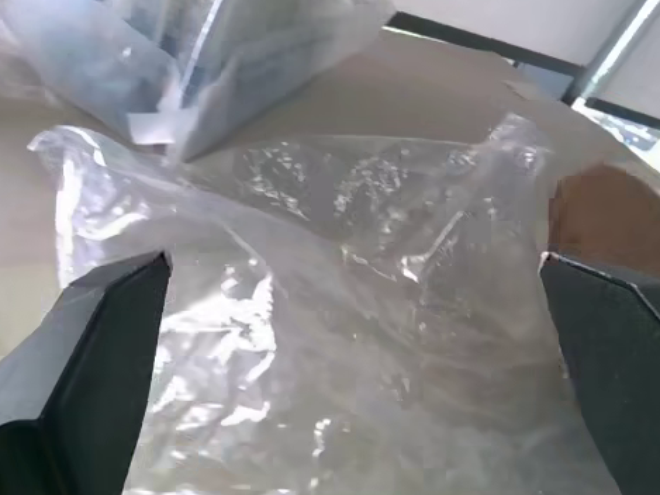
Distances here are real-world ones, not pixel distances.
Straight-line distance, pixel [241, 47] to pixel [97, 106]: 9 cm.
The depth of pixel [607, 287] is 9 cm.
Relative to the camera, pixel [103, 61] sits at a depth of 28 cm.
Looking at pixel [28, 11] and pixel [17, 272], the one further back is pixel [28, 11].
